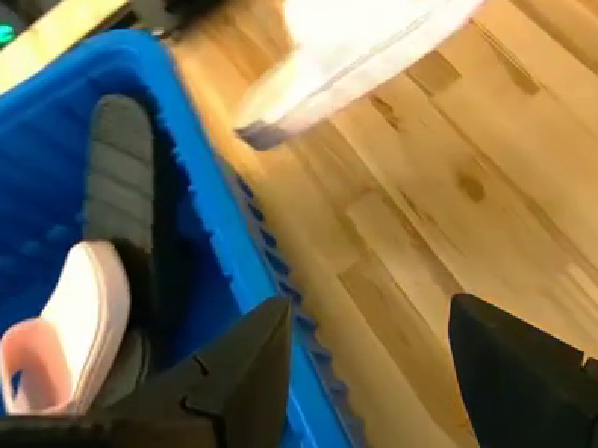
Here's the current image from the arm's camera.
What's the length of the vector from pixel (297, 161) to the bin at (0, 268) (centimetres)? 32.0 centimetres
I want to know how far the bin at (0, 268) is from the camera. (Unit: centimetres) The camera is 51.6 centimetres from the bin at (0, 268).
Find the depth of pixel (143, 132). (Unit: centimetres) The depth is 36.0 centimetres.
